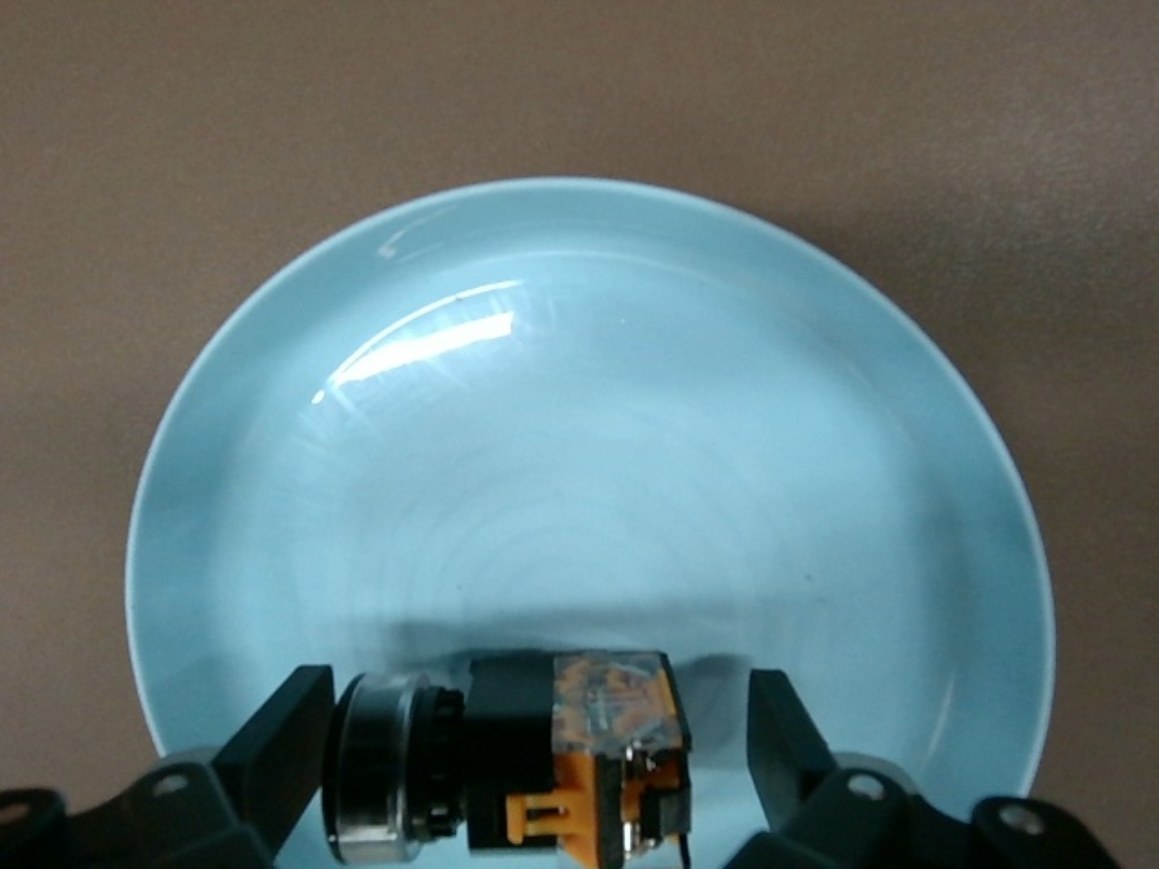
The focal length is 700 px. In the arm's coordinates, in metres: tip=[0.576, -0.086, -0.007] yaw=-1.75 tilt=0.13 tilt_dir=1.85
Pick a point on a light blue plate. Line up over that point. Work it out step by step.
Light blue plate: at (545, 415)
Spot straight below the gripper: (541, 707)
Offset right in the image ≈ 0.005 m
Offset up in the image ≈ 0.070 m
Image right, in the arm's axes = (cos(yaw), sin(yaw)) = (cos(-1.75), sin(-1.75)) = (-0.178, -0.984)
Image up, in the arm's axes = (-sin(yaw), cos(yaw)) = (0.984, -0.178)
Move = offset right × image right + offset up × image up = 0.005 × (-0.178, -0.984) + 0.070 × (0.984, -0.178) = (0.068, -0.017) m
Goal = tip + move = (0.576, -0.086) + (0.068, -0.017) = (0.644, -0.103) m
Distance to move = √(0.068² + (-0.017)²) = 0.070 m
Lined up to begin with (within 0.02 m)? 0.070 ≥ 0.02, so no
